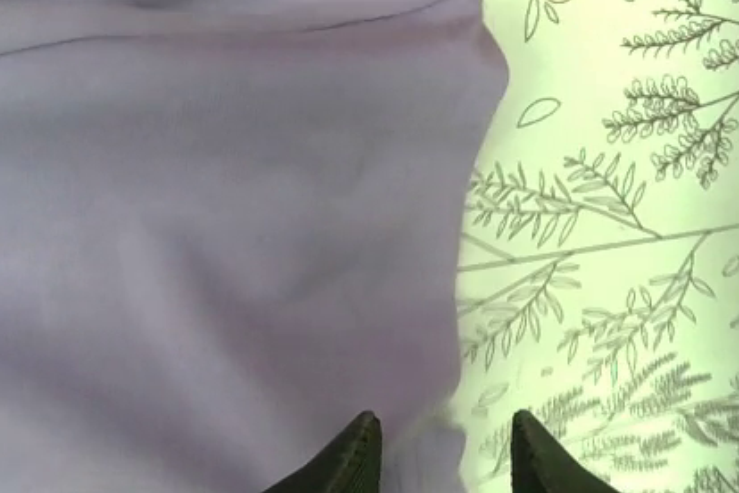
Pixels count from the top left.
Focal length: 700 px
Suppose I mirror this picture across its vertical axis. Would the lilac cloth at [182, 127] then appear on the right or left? right
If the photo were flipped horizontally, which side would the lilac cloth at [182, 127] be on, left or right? right
